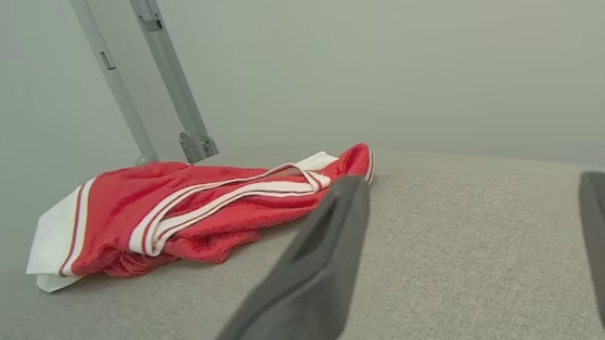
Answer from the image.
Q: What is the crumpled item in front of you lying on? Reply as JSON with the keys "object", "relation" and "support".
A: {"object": "red cloth item with white trim", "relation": "on", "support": "grey woven-looking surface"}
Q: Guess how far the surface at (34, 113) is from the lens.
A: Roughly 1031 mm.
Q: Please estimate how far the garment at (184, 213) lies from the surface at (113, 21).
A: About 751 mm.
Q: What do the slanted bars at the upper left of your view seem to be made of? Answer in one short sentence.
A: They seem to be made of metal.
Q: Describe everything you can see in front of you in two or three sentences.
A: A crumpled red cloth item with white bands and trim lies on a grey, textured surface. Behind it is a plain pale grey-green backdrop with slanted grey bars at the upper left. My dark gripper fingers show blurred in the foreground, one near the middle and one at the right edge.
